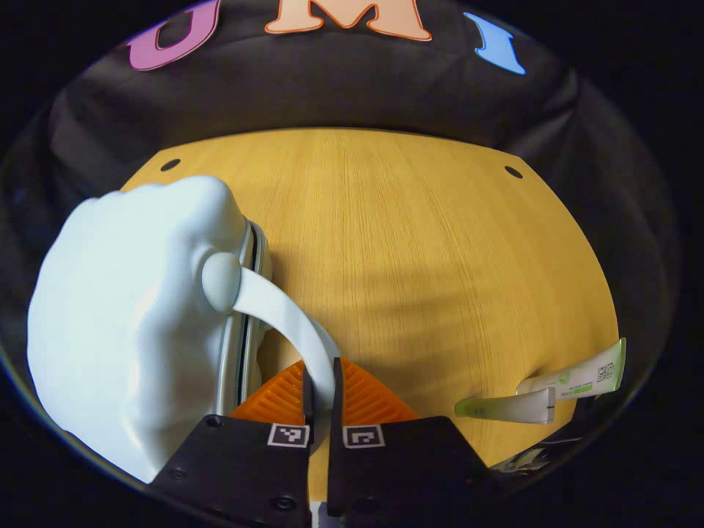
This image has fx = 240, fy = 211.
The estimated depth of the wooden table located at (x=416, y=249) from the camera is 26.4 cm.
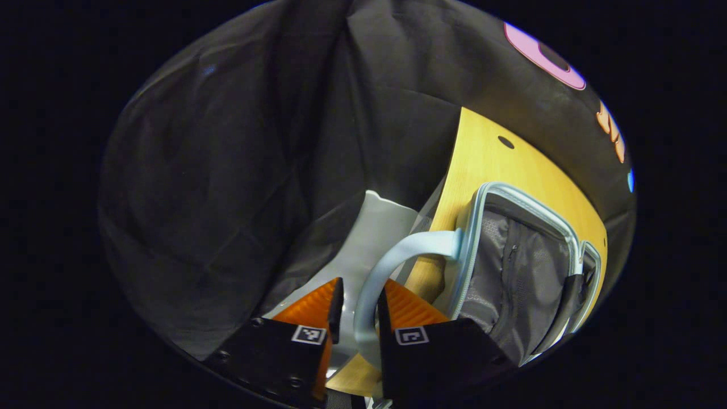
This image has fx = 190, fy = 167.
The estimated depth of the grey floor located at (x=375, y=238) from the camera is 86.9 cm.
